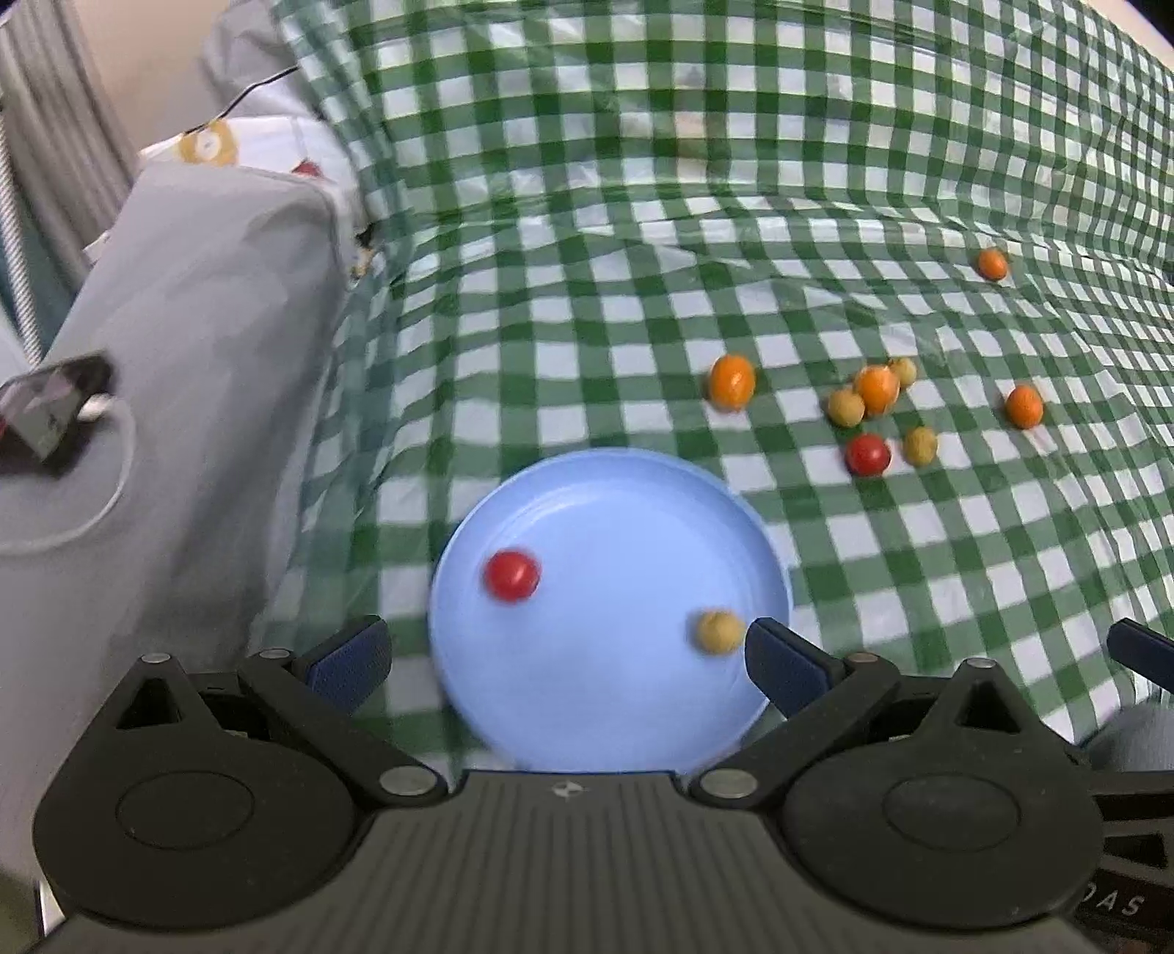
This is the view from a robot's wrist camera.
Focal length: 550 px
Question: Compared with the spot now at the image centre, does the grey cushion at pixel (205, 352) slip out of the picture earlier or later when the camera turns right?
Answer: Earlier

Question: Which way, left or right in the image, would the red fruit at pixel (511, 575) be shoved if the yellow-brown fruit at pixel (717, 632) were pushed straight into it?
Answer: Left

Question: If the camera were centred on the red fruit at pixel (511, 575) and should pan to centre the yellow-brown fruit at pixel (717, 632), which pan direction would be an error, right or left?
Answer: Left

